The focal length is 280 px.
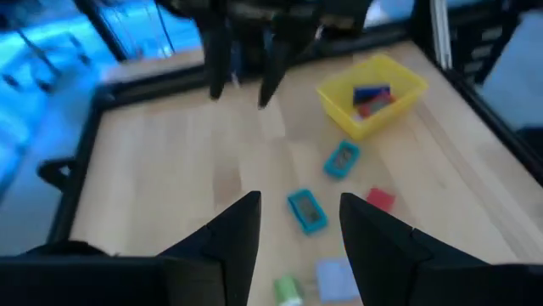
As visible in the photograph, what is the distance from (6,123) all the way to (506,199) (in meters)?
2.856

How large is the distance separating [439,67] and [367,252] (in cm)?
60.3

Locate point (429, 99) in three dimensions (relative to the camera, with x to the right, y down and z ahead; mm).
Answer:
(289, -104, 506)

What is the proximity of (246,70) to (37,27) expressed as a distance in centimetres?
311.5

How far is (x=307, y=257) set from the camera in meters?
0.371

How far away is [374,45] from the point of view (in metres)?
0.610

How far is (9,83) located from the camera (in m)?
2.347

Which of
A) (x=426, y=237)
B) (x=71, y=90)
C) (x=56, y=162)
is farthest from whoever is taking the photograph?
(x=71, y=90)

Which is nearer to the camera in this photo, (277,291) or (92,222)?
(277,291)

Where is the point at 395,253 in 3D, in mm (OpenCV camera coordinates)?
(29, 23, 65)

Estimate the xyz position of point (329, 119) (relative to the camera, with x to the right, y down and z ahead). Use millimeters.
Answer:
(103, -67, 509)

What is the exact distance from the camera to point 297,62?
604mm

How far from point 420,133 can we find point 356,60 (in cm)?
22.8

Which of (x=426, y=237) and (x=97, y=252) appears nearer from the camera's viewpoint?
(x=426, y=237)

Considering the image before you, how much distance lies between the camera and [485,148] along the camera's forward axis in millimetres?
431

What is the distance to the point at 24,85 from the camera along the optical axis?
2296 millimetres

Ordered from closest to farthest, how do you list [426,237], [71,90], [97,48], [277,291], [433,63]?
[426,237] < [277,291] < [433,63] < [71,90] < [97,48]

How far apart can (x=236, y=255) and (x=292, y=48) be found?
195 millimetres

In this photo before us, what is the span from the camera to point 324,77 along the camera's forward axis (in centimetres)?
58.0

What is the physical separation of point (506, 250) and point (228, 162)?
1.352ft

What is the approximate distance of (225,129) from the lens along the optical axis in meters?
0.531

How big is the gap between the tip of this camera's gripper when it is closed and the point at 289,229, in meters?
0.301

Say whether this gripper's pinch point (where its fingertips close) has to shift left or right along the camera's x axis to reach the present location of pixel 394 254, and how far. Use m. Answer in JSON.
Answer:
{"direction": "right", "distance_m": 0.019}

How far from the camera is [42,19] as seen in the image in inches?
101.11

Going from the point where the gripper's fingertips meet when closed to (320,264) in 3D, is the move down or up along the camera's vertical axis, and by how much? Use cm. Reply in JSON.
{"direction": "down", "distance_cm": 11.5}

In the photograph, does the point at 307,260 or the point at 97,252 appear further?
the point at 307,260

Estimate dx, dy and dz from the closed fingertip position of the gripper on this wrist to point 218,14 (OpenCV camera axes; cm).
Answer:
(-5.7, -13.7, 11.9)
